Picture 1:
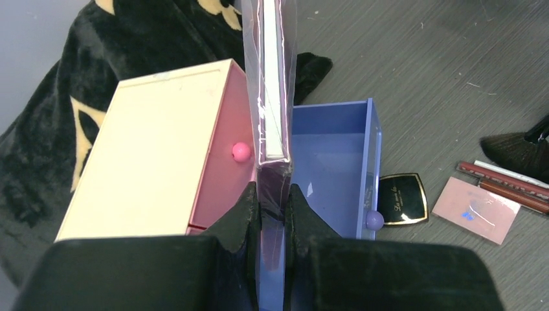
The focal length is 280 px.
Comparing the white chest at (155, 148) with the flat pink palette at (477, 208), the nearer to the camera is the white chest.
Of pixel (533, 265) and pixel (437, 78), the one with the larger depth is pixel (437, 78).
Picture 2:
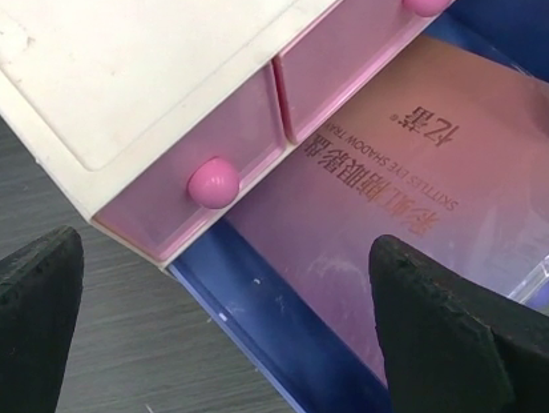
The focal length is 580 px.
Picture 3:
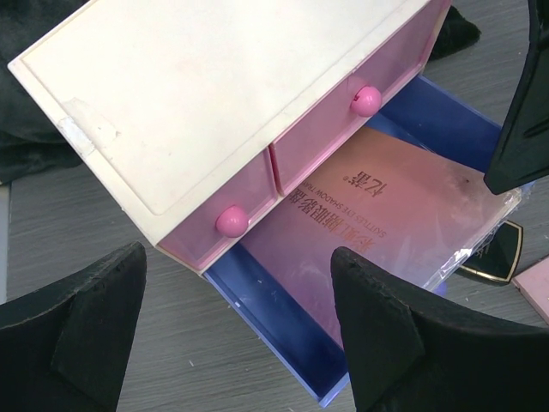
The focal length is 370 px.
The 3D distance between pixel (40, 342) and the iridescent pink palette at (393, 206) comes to 238 millimetres.
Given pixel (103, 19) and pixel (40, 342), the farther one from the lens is pixel (103, 19).
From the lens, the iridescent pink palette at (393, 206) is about 266 millimetres away.
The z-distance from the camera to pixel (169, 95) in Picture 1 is 284 millimetres.
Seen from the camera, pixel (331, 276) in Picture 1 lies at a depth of 35 millimetres.
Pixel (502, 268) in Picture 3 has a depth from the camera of 370 millimetres.
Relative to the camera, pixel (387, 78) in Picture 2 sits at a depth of 304 millimetres.
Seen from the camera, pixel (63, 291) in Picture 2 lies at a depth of 129 millimetres.
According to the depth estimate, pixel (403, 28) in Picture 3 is 211 millimetres from the camera.
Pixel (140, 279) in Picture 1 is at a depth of 31 millimetres.
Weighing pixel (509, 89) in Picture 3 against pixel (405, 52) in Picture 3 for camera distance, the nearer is pixel (405, 52) in Picture 3.
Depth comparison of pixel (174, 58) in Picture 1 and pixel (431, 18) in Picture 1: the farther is pixel (431, 18) in Picture 1.
